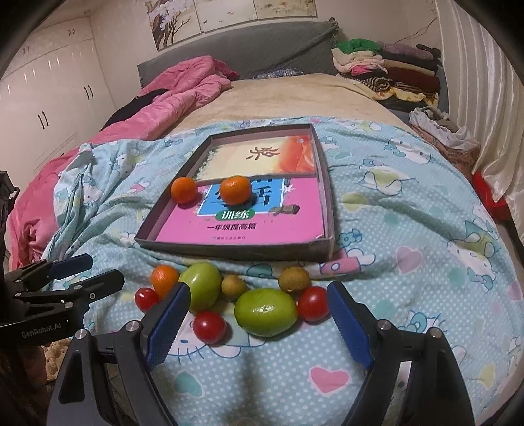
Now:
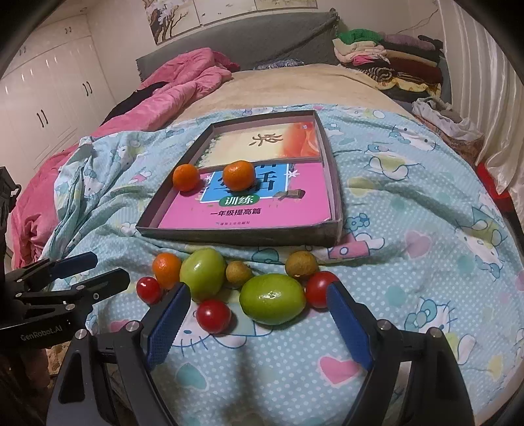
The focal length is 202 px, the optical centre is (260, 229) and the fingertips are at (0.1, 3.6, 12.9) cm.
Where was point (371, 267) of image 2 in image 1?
[362, 282]
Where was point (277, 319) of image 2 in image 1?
[270, 331]
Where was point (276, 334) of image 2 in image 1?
[269, 345]
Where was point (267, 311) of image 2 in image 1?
[261, 324]
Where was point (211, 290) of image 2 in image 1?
[208, 302]
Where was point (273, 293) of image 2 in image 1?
[266, 306]
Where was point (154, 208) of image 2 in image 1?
[152, 220]
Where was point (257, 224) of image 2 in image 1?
[252, 239]
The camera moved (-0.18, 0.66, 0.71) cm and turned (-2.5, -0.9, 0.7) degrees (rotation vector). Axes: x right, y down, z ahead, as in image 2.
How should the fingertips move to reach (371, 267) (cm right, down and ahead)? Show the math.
Match in image 1: (362, 282)
Lens distortion: too large to triangulate
Depth ≈ 15.8 cm
Right of the camera ≈ 9.9 cm
Down from the camera ≈ 3.4 cm
Offset = (right, down, depth) − fingertips = (9.9, 3.4, 15.8) − (0.1, 3.6, 12.9) = (9.8, -0.2, 2.9) cm
Between the fingers? no
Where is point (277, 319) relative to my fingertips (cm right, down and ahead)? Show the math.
Match in image 1: (270, 331)
Lens distortion: small
Corrected for the turn = (270, 331) rotated by (2.5, 0.9, -0.7) degrees = (274, 320)
Disparity in x = 274 − 277 = -3 px, too small to triangulate
Depth ≈ 14.2 cm
Right of the camera ≈ 1.3 cm
Down from the camera ≈ 6.8 cm
Offset = (right, down, depth) − fingertips = (1.3, 6.8, 14.2) − (0.1, 3.6, 12.9) = (1.2, 3.2, 1.3) cm
Between the fingers? no
